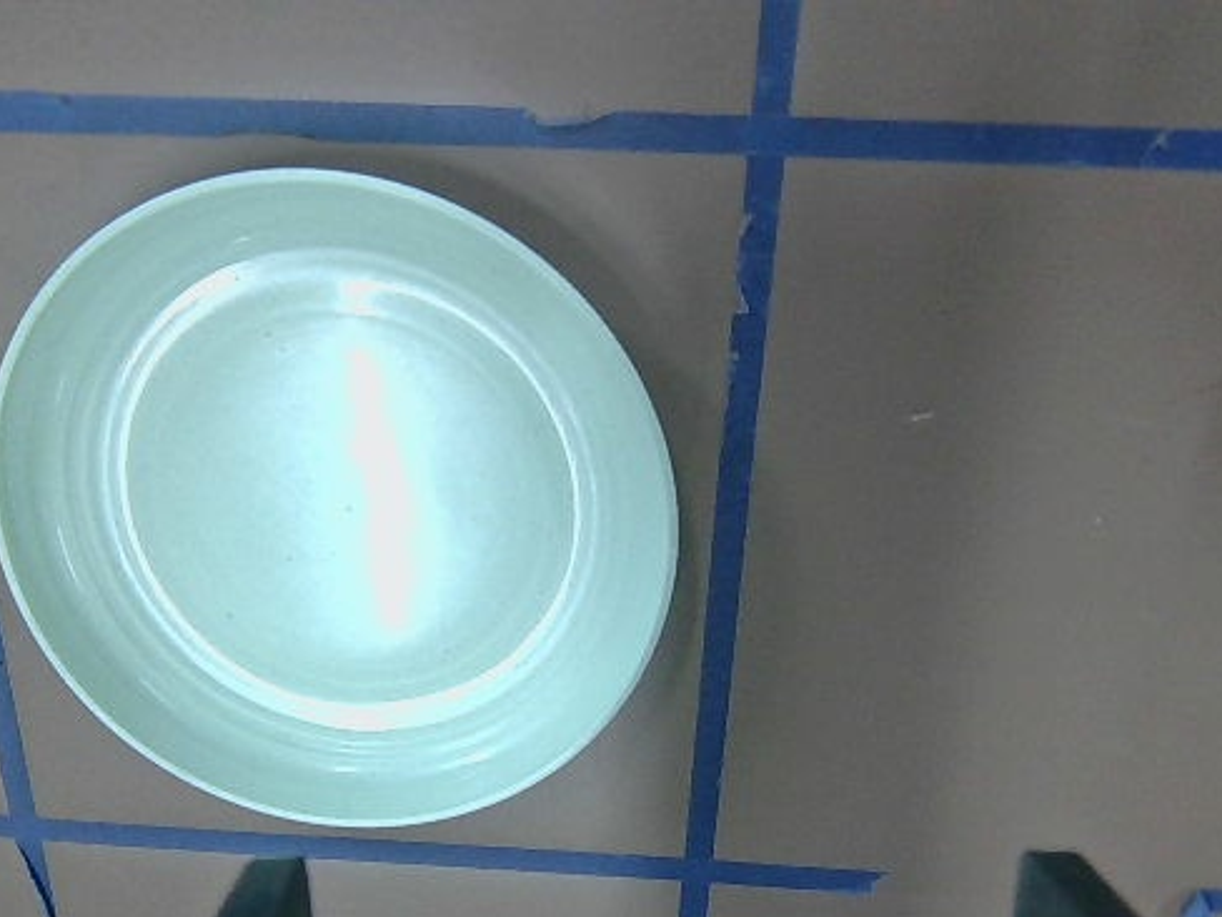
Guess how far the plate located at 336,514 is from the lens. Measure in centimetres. 35.0
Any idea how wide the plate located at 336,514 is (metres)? 0.195
